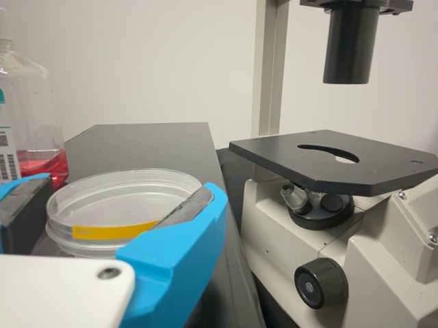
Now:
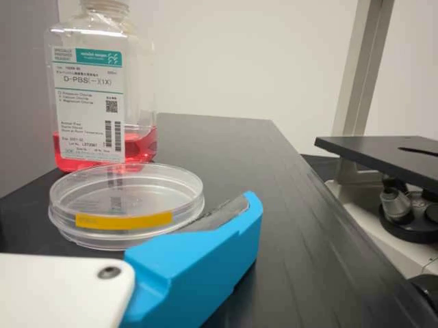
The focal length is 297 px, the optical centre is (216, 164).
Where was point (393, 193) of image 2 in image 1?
[289, 189]
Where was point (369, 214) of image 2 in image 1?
[281, 207]
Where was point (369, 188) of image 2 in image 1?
[284, 182]
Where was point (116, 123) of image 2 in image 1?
[8, 156]
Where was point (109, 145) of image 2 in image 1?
[6, 177]
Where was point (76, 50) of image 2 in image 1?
out of view
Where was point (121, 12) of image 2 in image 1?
[2, 49]
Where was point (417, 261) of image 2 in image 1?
[314, 246]
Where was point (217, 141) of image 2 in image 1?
[143, 151]
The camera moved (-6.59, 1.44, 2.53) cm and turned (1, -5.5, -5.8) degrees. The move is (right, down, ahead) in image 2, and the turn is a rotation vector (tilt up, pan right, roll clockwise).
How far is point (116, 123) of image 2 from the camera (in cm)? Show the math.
Match in image 1: (8, 156)
Lens distortion: small
With the camera's turn undone = (8, 156) rotated by (-1, 5.5, 5.8) degrees = (50, 143)
Shift in x = 50 − 116 = -66 px
Pixels from centre = 50 − 216 = -166 px
Depth = (focal length × move right − pixels from centre × move ahead) ÷ shift = (297 × (-6.59) − (-166) × 2.53) ÷ (-66) = (-1957.23 − (-419.98)) ÷ (-66) = -1537.25 ÷ (-66) = 23.3 cm
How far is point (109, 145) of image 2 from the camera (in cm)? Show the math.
Match in image 1: (6, 177)
Lens distortion: small
With the camera's turn undone = (6, 177) rotated by (-1, 5.5, 5.8) degrees = (46, 163)
Shift in x = 46 − 109 = -63 px
Pixels from centre = 46 − 216 = -170 px
Depth = (focal length × move right − pixels from centre × move ahead) ÷ shift = (297 × (-6.59) − (-170) × 2.53) ÷ (-63) = (-1957.23 − (-430.1)) ÷ (-63) = -1527.13 ÷ (-63) = 24.2 cm
